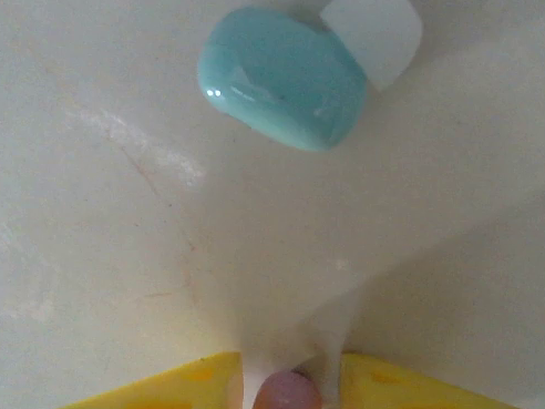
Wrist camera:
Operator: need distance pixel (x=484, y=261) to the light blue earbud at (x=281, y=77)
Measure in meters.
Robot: 0.046 m
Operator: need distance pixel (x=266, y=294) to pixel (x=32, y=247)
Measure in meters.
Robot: 0.049 m
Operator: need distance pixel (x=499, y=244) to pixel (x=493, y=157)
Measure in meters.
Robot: 0.015 m
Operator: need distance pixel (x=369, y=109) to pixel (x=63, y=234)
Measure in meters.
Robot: 0.063 m
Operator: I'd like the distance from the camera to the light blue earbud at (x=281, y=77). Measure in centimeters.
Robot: 5.1 cm
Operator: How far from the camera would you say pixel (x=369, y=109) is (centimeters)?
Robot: 6.3 cm
